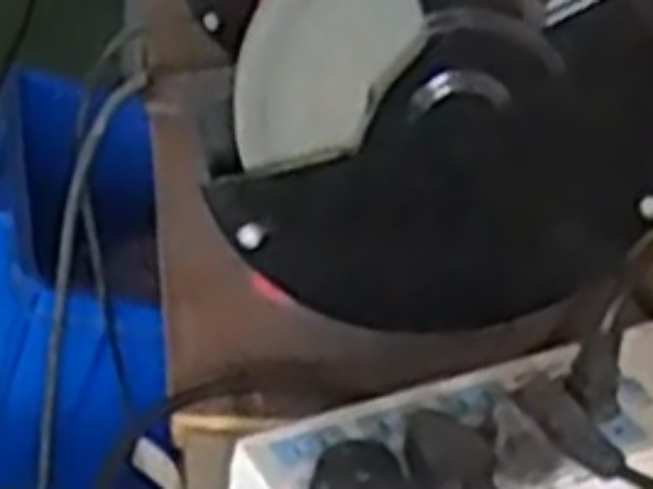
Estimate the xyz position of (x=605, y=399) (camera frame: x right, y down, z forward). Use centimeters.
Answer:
(12.2, 6.8, 71.1)

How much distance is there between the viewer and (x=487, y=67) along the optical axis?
0.708 meters

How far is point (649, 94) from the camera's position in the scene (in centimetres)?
73.4

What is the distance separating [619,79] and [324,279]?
16.7cm

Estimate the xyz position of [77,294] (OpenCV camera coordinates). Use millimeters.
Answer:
(-223, 45, 1442)

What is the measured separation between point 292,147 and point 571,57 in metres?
0.132

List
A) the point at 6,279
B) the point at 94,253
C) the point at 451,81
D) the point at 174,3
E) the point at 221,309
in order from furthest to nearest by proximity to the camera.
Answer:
the point at 6,279, the point at 94,253, the point at 174,3, the point at 221,309, the point at 451,81

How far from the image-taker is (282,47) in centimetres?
70.8

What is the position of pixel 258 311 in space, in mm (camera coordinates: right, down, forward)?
(-36, 35, 840)

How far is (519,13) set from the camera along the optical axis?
70.0 centimetres

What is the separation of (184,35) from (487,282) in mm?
480

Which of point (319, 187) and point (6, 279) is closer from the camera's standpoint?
point (319, 187)

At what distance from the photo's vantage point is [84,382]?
4.892 feet

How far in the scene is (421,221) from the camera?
0.755 metres

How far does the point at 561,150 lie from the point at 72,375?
0.838 metres

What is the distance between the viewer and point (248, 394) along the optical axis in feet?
2.418

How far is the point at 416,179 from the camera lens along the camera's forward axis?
739 mm

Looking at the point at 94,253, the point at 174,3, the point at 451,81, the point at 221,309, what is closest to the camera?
the point at 451,81

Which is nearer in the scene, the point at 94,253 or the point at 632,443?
the point at 632,443

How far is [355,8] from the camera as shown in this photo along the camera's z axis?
2.272 feet

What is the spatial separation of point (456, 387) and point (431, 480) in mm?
87

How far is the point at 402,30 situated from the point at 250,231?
0.118m

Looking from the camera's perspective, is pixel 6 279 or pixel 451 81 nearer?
pixel 451 81
